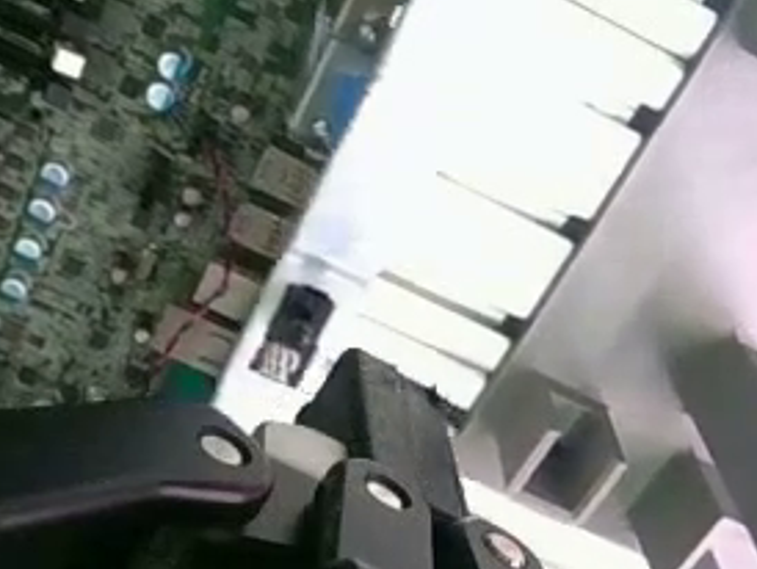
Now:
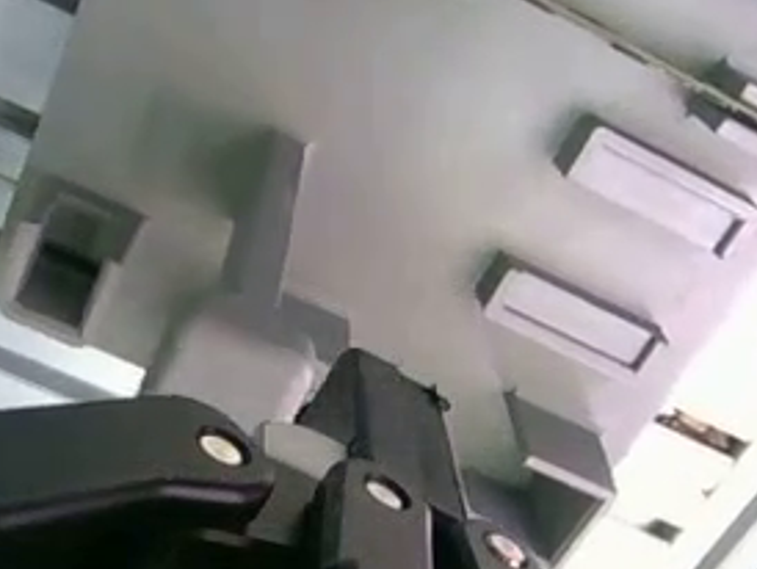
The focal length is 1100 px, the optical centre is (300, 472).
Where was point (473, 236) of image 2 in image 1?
out of view
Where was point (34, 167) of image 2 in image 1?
[514, 362]
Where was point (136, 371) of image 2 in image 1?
[560, 526]
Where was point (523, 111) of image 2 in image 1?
out of view
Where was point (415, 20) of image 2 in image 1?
out of view
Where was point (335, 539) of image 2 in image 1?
on the gripper
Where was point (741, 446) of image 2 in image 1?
out of view
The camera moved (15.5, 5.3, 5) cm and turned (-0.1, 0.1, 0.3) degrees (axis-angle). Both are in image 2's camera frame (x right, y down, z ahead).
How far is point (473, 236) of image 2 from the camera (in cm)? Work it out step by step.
Match in image 1: out of view, so can't triangulate
Depth by eye ≈ 33.4 cm
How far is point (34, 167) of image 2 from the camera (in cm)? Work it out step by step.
Match in image 1: (514, 362)
Lens distortion: small
With the camera's turn undone = (514, 362) rotated by (0.1, -0.1, -0.3) degrees = (511, 359)
Shift in x = 511 - 34 = 477 px
Pixels from centre = 511 - 300 = 211 px
Depth = (focal length * move right - pixels from centre * move ahead) / shift = (1100 * 15.5 - 211 * 5) / 477 = (17050 - 1055) / 477 = 15995 / 477 = 33.5 cm
